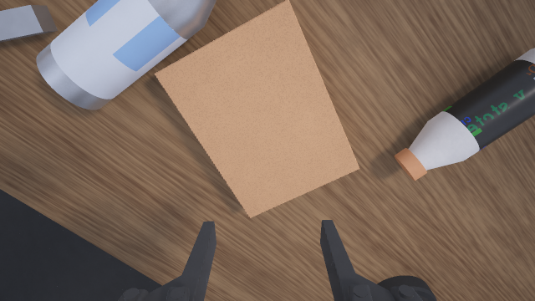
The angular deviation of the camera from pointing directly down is 25°.
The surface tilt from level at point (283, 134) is 0°.
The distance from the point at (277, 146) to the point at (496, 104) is 184 mm.
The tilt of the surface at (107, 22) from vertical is 71°.
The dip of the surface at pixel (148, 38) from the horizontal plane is 28°.
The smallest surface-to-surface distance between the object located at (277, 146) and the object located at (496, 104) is 38 mm.
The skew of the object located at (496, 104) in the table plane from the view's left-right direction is 40°.
